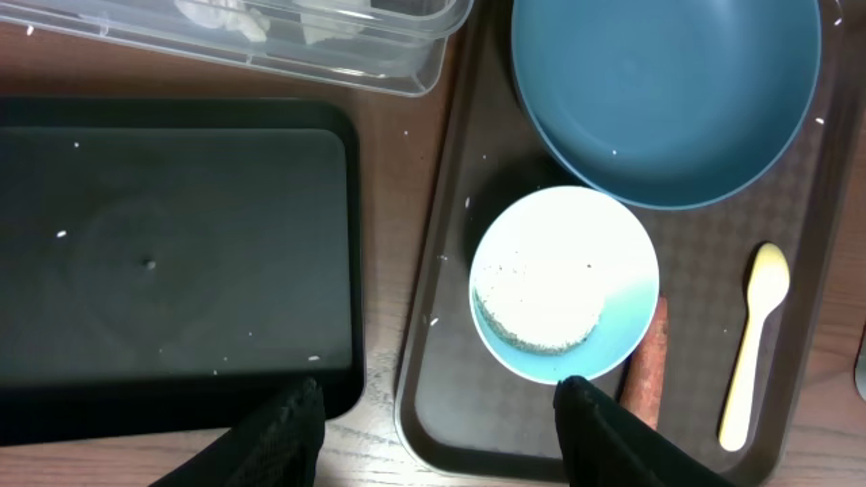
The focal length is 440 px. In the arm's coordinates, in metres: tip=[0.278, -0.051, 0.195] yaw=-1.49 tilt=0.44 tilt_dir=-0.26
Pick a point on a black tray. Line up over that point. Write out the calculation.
Black tray: at (181, 200)
Where the gripper would land: (388, 281)
Gap right in the picture ~ -0.129 m
Gap up in the picture ~ 0.052 m
Picture right, in the arm's axes = (cos(yaw), sin(yaw)) = (cos(-1.49), sin(-1.49)) = (0.081, -0.997)
Picture up, in the arm's axes = (-sin(yaw), cos(yaw)) = (0.997, 0.081)
Move = gap right * picture right + gap up * picture up = -0.129 * (0.081, -0.997) + 0.052 * (0.997, 0.081) = (0.041, 0.133) m
Goal = tip + move = (0.278, -0.051) + (0.041, 0.133) = (0.319, 0.082) m
Length of the move = sqrt(0.041**2 + 0.133**2) = 0.139 m
Lined up to begin with (within 0.02 m)? 0.139 >= 0.02, so no
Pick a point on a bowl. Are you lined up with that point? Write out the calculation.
Bowl: at (566, 225)
Where the gripper would land: (388, 281)
Gap right in the picture ~ 0.118 m
Gap up in the picture ~ 0.039 m
Picture right, in the arm's axes = (cos(yaw), sin(yaw)) = (cos(-1.49), sin(-1.49)) = (0.081, -0.997)
Picture up, in the arm's axes = (-sin(yaw), cos(yaw)) = (0.997, 0.081)
Move = gap right * picture right + gap up * picture up = 0.118 * (0.081, -0.997) + 0.039 * (0.997, 0.081) = (0.048, -0.114) m
Goal = tip + move = (0.278, -0.051) + (0.048, -0.114) = (0.326, -0.165) m
Length of the move = sqrt(0.048**2 + (-0.114)**2) = 0.124 m
Lined up (within 0.02 m)? 0.124 >= 0.02, so no
